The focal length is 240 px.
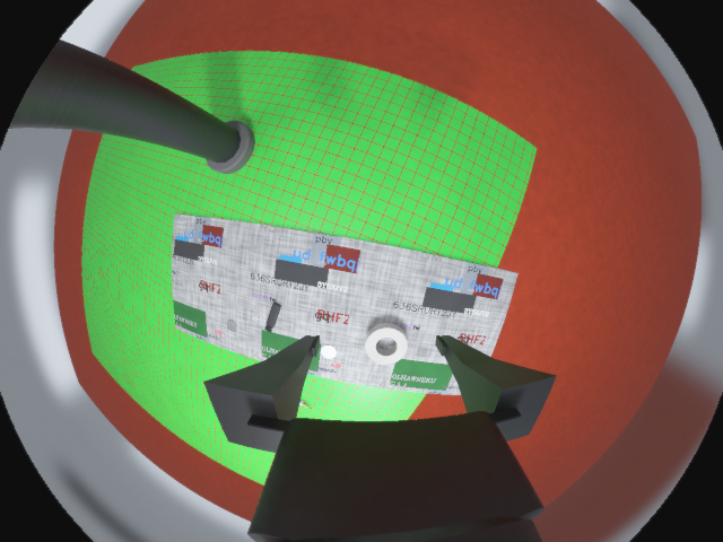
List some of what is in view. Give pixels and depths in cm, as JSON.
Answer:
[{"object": "coin", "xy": [329, 351], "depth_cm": 36.2}, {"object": "USB stick", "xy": [272, 316], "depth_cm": 35.2}]

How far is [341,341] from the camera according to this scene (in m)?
0.360

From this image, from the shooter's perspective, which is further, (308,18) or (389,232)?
(308,18)

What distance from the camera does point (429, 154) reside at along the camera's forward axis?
0.304 meters

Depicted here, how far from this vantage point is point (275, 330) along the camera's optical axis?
14.33 inches

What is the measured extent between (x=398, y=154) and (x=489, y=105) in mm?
1100

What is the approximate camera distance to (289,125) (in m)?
0.306

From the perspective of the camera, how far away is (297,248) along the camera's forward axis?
337 millimetres

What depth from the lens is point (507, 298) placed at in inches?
13.06

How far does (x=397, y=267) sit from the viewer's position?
334mm

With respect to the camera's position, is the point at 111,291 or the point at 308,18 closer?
the point at 111,291

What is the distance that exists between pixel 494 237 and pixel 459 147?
14.6cm

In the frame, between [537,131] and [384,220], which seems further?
[537,131]

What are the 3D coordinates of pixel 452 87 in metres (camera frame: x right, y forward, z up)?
(0.465, 0.894, 0.939)

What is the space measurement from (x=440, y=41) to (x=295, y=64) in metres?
1.224

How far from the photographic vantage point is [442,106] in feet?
0.942

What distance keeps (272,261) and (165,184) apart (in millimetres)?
296

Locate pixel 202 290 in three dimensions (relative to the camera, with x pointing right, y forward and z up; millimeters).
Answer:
(-287, 361, -36)
